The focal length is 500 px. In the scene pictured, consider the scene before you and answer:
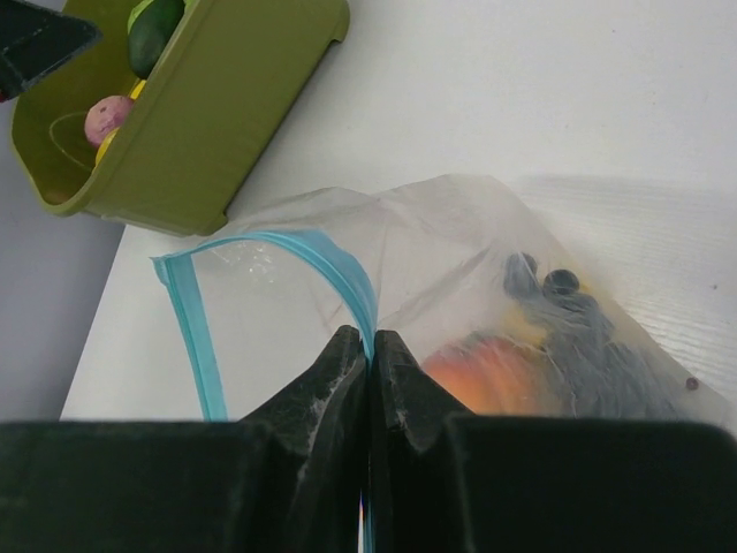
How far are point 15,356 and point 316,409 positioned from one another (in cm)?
78.3

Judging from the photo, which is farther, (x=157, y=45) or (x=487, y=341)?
(x=157, y=45)

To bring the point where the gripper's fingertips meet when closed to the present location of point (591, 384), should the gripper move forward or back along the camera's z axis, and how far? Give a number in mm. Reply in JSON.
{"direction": "forward", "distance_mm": 162}

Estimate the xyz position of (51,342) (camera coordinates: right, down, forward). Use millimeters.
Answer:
(-460, 96, 722)

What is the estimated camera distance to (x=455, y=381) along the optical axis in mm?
333

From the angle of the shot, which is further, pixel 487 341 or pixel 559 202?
pixel 559 202

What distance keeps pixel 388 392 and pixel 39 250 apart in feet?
2.461

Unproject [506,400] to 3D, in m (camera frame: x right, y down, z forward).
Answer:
(0.088, 0.079, 0.315)

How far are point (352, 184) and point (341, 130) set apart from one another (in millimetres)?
68

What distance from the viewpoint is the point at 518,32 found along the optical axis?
0.427 meters

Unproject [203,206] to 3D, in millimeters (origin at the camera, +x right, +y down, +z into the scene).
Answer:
(-181, -76, 547)

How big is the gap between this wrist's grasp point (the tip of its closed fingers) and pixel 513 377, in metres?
0.206

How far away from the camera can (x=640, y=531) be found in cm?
3.0

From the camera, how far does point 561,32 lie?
405 mm

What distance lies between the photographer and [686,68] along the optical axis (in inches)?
13.54

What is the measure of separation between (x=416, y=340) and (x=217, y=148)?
0.298 m

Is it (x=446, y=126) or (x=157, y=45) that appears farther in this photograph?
(x=157, y=45)

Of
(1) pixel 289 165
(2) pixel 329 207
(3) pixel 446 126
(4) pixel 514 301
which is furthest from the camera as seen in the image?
(1) pixel 289 165

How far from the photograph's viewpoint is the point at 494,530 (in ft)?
0.101

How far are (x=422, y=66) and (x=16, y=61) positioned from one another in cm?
32.8

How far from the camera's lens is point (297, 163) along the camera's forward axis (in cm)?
54.5

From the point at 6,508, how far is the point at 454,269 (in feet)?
1.215

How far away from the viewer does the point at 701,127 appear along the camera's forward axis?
33.0 centimetres

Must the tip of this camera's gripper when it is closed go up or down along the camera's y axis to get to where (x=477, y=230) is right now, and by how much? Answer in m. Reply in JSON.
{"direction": "up", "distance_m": 0.054}

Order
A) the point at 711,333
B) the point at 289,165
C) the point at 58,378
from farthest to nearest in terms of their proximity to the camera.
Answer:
the point at 58,378 → the point at 289,165 → the point at 711,333

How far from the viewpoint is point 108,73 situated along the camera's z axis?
638 millimetres

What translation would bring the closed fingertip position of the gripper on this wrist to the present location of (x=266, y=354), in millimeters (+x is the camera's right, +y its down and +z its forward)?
(-103, 61, 356)
